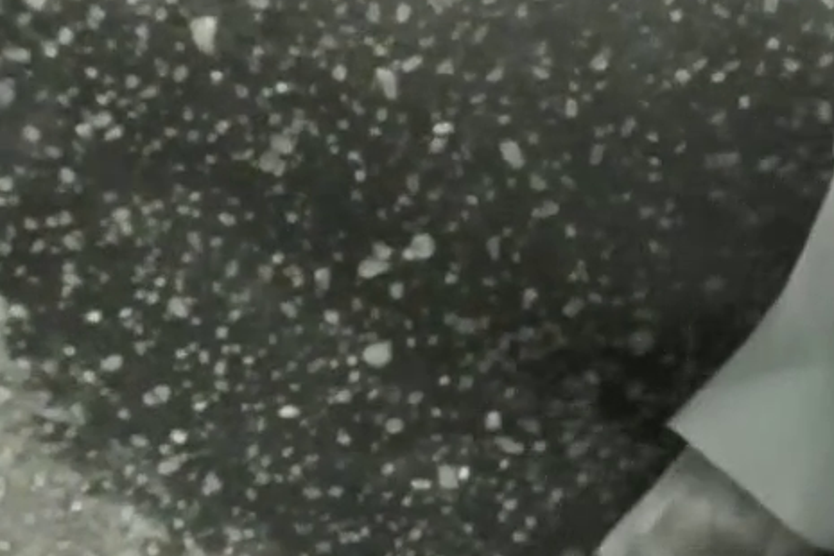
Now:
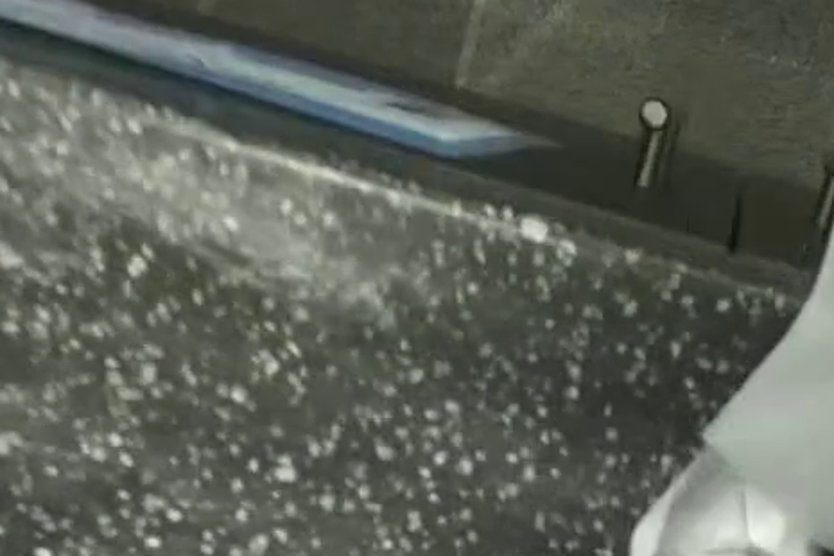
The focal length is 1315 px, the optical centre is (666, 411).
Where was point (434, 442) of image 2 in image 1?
out of view
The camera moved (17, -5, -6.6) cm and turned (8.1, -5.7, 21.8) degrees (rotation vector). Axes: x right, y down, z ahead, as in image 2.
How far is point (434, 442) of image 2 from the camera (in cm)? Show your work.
Same point in image 1: out of view, so can't triangulate
Depth by eye ≈ 23.0 cm
